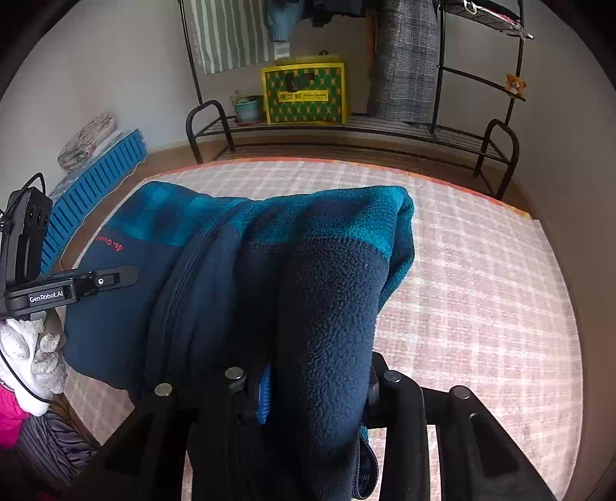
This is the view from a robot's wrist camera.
**Question:** How far off is pixel <135, 289> from whoever took this picture?
**Answer:** approx. 148 mm

**Question:** Is pixel <212, 82> further back in the scene than pixel <354, 325>? (yes/no)
**Answer:** yes

**Question:** how far away is pixel <377, 363> from the camera in this shot
**Answer:** approx. 83 mm

**Question:** Report the depth value at pixel <469, 113>.
**Answer:** approx. 879 mm

